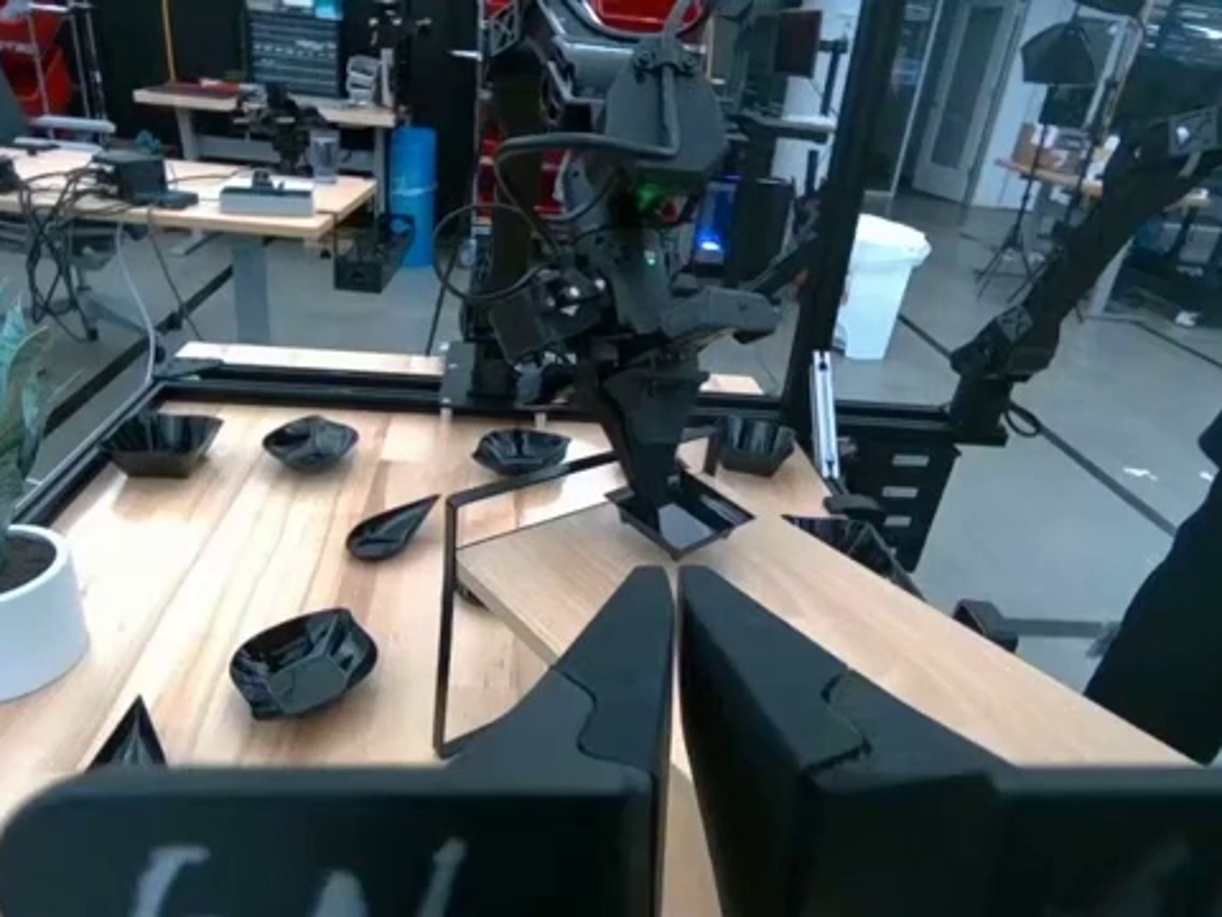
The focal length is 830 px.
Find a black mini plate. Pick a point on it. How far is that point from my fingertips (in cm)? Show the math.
Where the fingertips would meet: pixel (678, 610), depth ~ 11.0 cm
Black mini plate: pixel (156, 444), depth ~ 77.6 cm
Forward = object depth - fingertip depth = 77.6 - 11.0 = 66.6 cm
Right of the fingertips ~ -43.2 cm
Down from the fingertips ~ -4.0 cm
Straight-line distance = sqrt(forward**2 + right**2 + down**2) = sqrt(66.6**2 + (-43.2)**2 + (-4.0)**2) = 79.5 cm
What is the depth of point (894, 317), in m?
3.516
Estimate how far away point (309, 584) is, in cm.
63.8
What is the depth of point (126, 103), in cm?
363.7
